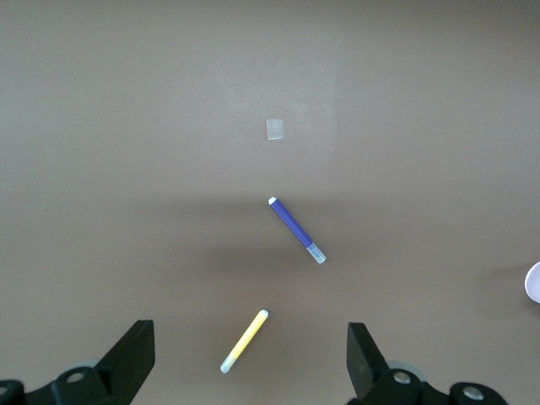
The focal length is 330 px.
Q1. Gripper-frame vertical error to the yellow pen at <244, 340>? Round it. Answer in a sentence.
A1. In the end effector frame, the vertical misalignment between the approach axis and the yellow pen at <244, 340> is 8 inches down.

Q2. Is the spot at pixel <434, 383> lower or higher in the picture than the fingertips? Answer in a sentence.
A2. In the picture, the spot at pixel <434, 383> appears lower than the fingertips.

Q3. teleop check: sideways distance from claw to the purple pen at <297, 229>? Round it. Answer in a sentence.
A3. Laterally, the purple pen at <297, 229> lies away from the gripper tips by 2 inches to the right.

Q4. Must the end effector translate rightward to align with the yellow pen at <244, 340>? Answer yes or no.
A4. No

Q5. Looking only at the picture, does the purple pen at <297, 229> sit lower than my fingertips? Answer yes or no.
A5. No.

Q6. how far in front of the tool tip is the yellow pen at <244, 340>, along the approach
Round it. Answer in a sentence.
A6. Along the gripper's pointing direction, the yellow pen at <244, 340> lies ahead of the fingertips by 15 inches.

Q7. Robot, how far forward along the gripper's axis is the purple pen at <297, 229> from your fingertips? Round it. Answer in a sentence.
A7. Counting only the direction the gripper points, the purple pen at <297, 229> is ahead of the jaw tips by 14 inches.

